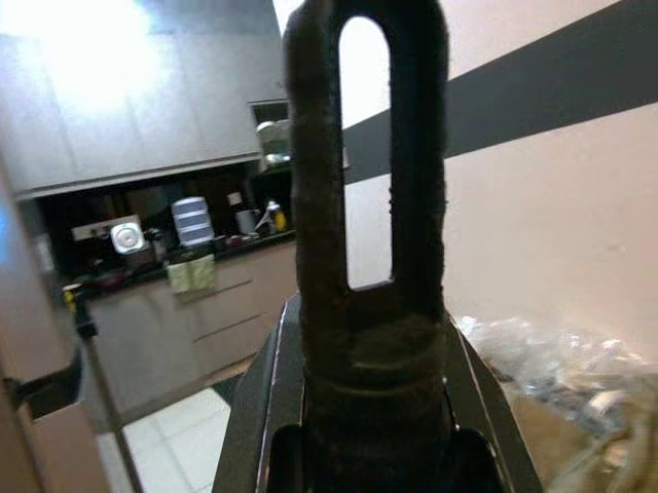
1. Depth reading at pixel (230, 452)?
about 2.5 in
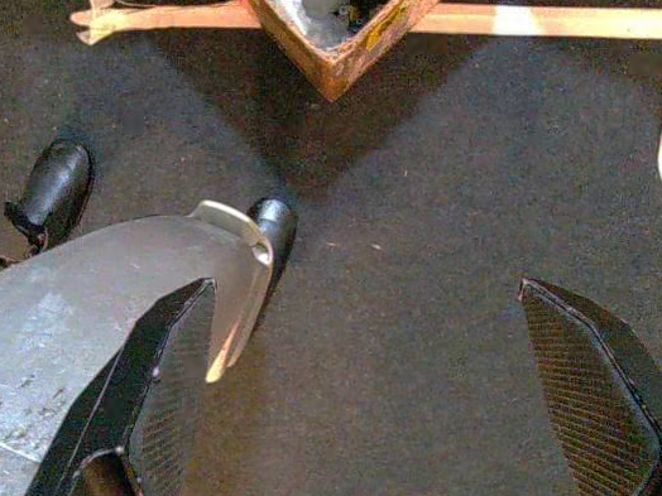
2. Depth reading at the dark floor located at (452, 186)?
about 24.7 in
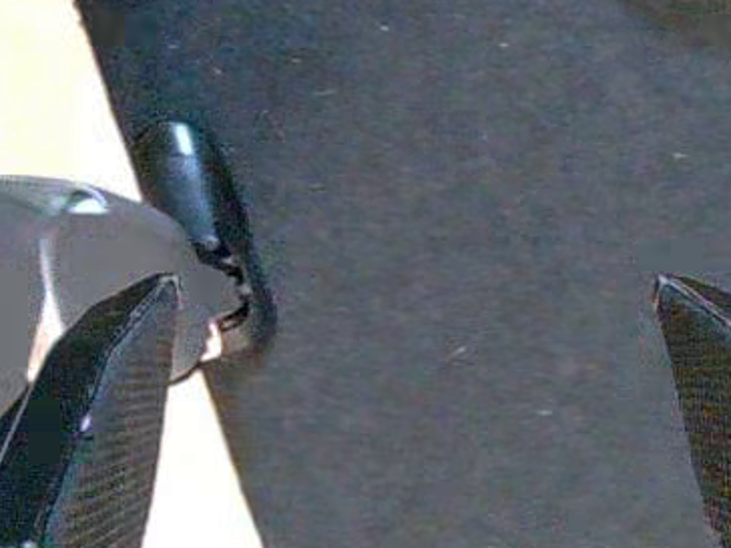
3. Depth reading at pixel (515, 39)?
about 23.2 in
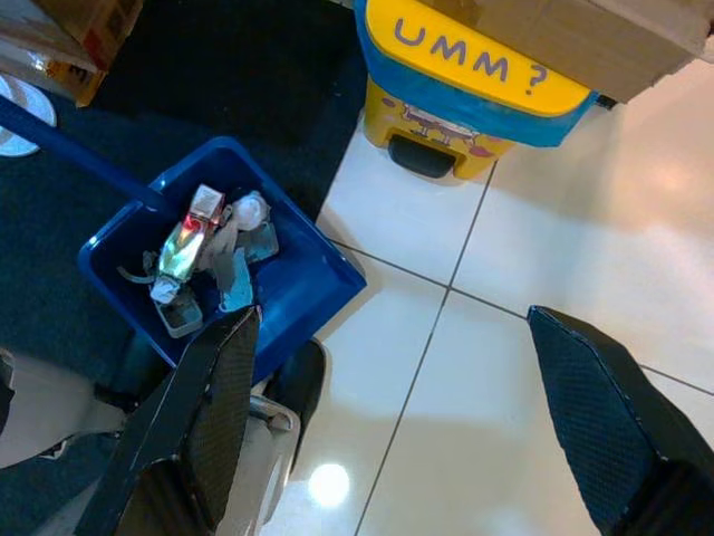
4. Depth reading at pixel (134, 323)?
about 22.0 in
